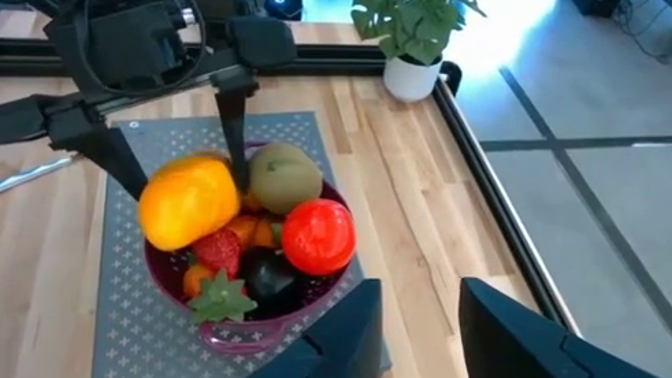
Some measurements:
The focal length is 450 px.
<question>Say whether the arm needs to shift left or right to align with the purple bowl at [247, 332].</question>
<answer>Left.</answer>
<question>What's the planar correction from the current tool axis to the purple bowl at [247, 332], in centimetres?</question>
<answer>10.3cm to the left; 11.2cm down.</answer>
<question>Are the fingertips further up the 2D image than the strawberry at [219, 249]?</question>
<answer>No.</answer>
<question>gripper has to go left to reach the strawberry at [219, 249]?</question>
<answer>Yes.</answer>
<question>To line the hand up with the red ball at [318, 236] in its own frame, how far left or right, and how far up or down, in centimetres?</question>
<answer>5.9cm to the left; 5.8cm down.</answer>
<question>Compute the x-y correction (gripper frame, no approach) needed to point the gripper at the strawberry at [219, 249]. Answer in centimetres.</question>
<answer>12.7cm to the left; 6.7cm down.</answer>
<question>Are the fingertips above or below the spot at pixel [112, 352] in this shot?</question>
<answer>Above.</answer>
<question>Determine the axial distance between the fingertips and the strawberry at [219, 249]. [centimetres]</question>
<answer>Roughly 18.5cm.</answer>
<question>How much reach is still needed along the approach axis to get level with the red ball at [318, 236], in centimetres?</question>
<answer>Roughly 18.6cm.</answer>
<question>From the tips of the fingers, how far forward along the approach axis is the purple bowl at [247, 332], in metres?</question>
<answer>Roughly 0.153m.</answer>
